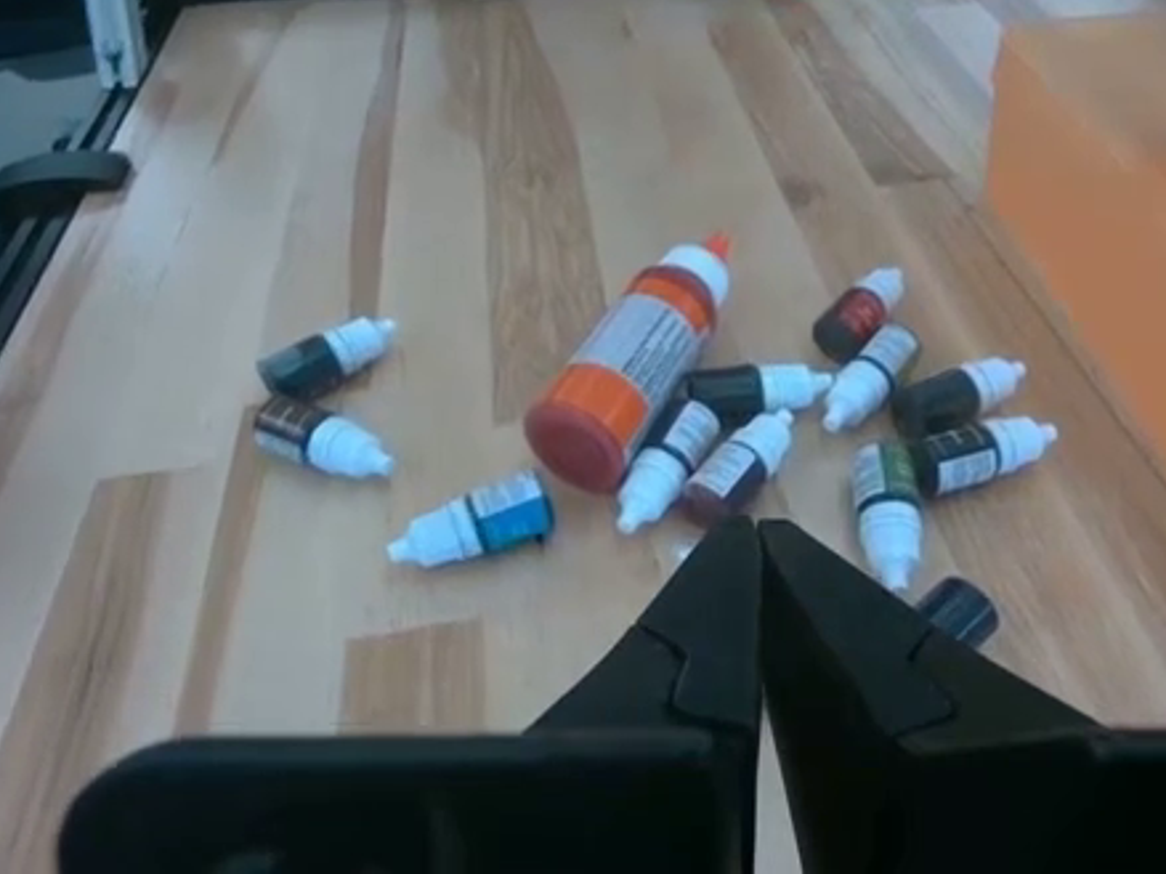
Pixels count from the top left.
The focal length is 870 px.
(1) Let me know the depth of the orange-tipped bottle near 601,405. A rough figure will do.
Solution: 26 centimetres
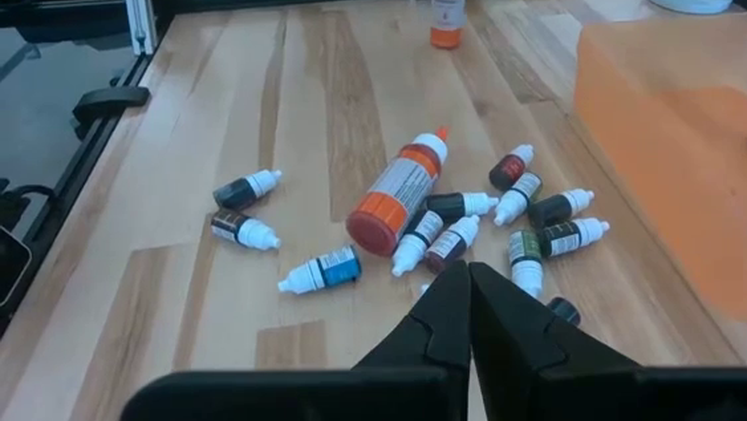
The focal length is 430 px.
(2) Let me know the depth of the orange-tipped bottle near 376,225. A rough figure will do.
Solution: 26 centimetres
